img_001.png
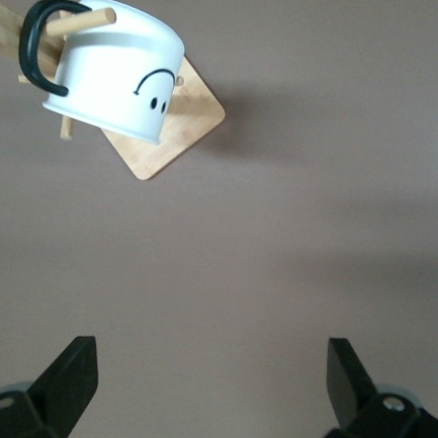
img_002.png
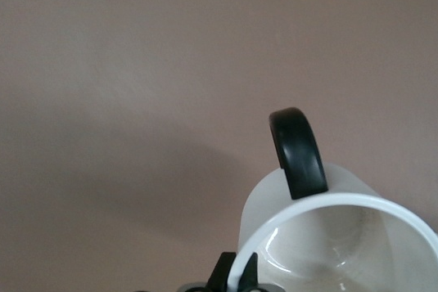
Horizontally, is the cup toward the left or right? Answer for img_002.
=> Right.
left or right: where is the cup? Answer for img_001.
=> Left.
